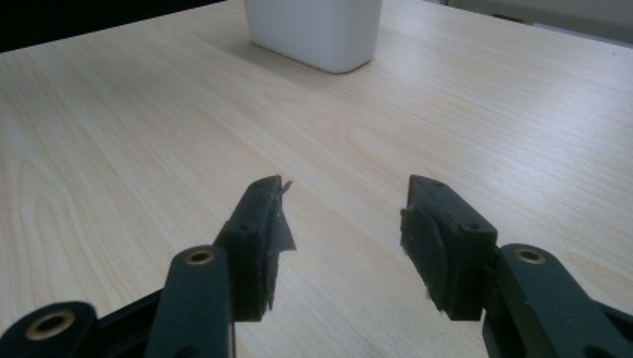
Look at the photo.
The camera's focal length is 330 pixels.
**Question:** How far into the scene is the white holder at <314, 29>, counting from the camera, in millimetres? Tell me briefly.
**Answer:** 295 mm, roughly.

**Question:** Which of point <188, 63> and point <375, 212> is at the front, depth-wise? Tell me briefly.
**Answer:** Closer: point <375, 212>

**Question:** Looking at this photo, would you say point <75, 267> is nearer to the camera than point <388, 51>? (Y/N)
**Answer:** Y

